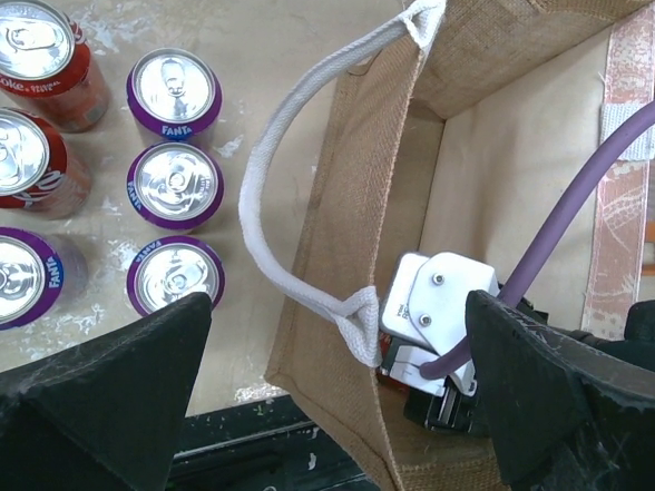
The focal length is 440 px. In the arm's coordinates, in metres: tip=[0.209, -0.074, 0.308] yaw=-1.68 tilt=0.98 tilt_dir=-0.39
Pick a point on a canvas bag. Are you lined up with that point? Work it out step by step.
Canvas bag: pixel (518, 11)
Going straight down, the gripper lands at: (234, 280)
Error right in the picture ~ 0.157 m
Error up in the picture ~ 0.186 m
Picture right, in the arm's axes = (cos(yaw), sin(yaw)) = (cos(-1.68), sin(-1.68)) = (-0.109, -0.994)
Picture up, in the arm's axes = (-sin(yaw), cos(yaw)) = (0.994, -0.109)
Move = error right * picture right + error up * picture up = 0.157 * (-0.109, -0.994) + 0.186 * (0.994, -0.109) = (0.168, -0.176) m
New position = tip + move = (0.209, -0.074) + (0.168, -0.176) = (0.377, -0.250) m
Distance to move = sqrt(0.168**2 + (-0.176)**2) = 0.243 m
Lined up (within 0.02 m)? 0.243 >= 0.02, so no
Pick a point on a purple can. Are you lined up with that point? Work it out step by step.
Purple can: pixel (174, 267)
Going straight down, the gripper lands at: (234, 280)
Error right in the picture ~ -0.054 m
Error up in the picture ~ 0.012 m
Picture right, in the arm's axes = (cos(yaw), sin(yaw)) = (cos(-1.68), sin(-1.68)) = (-0.109, -0.994)
Picture up, in the arm's axes = (-sin(yaw), cos(yaw)) = (0.994, -0.109)
Move = error right * picture right + error up * picture up = -0.054 * (-0.109, -0.994) + 0.012 * (0.994, -0.109) = (0.018, 0.052) m
New position = tip + move = (0.209, -0.074) + (0.018, 0.052) = (0.227, -0.022) m
Distance to move = sqrt(0.018**2 + 0.052**2) = 0.055 m
Lined up (within 0.02 m)? 0.055 >= 0.02, so no
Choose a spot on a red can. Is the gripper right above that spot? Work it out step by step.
Red can: pixel (46, 182)
Going straight down, the gripper lands at: (234, 280)
Error right in the picture ~ -0.132 m
Error up in the picture ~ 0.066 m
Picture right, in the arm's axes = (cos(yaw), sin(yaw)) = (cos(-1.68), sin(-1.68)) = (-0.109, -0.994)
Picture up, in the arm's axes = (-sin(yaw), cos(yaw)) = (0.994, -0.109)
Move = error right * picture right + error up * picture up = -0.132 * (-0.109, -0.994) + 0.066 * (0.994, -0.109) = (0.080, 0.124) m
New position = tip + move = (0.209, -0.074) + (0.080, 0.124) = (0.289, 0.050) m
Distance to move = sqrt(0.080**2 + 0.124**2) = 0.148 m
Lined up (within 0.02 m)? 0.148 >= 0.02, so no
